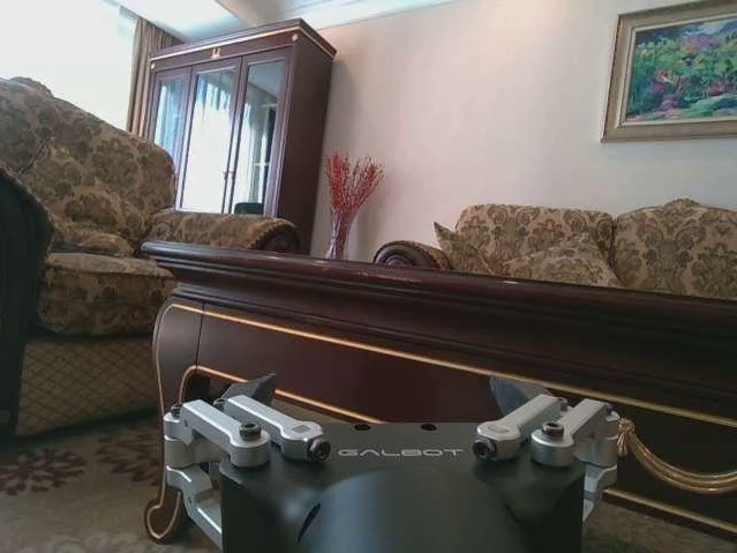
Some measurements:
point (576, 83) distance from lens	2.37 m
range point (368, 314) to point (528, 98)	2.35 m
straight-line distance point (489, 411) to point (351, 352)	0.18 m
